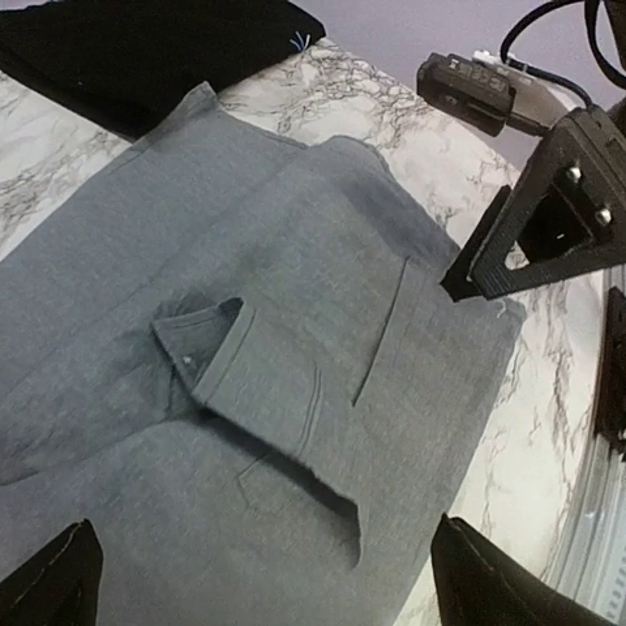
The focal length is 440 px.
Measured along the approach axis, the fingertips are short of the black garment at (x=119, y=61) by 30.6 cm.
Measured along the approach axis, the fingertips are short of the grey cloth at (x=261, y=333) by 15.7 cm.
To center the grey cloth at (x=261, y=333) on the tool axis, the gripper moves 0.2 cm to the left and 2.0 cm down.
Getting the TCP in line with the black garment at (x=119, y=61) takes 12.0 cm to the left and 15.4 cm up.
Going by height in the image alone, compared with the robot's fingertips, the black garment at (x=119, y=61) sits higher.
